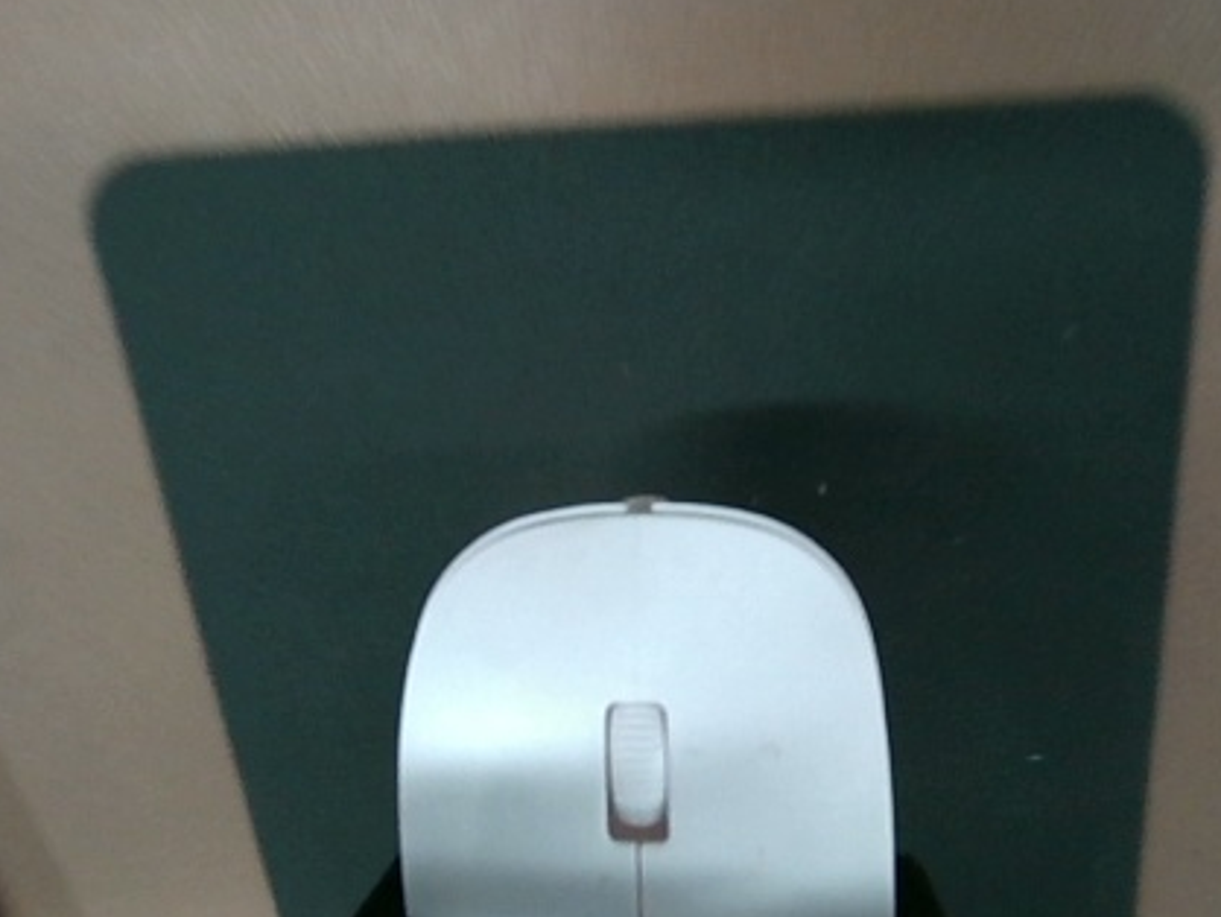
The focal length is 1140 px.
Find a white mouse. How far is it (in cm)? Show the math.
Position in the image: (647, 751)
Edges: (404, 851), (892, 851)
Size in pixels = 892 − 404 = 488 px
Real size ≈ 5.6 cm
Distance = focal length × real size / size in pixels = 1140 × 5.6 / 488 = 13.1 cm
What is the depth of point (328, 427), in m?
0.179
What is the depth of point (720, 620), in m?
0.125
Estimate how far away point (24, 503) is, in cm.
18.7
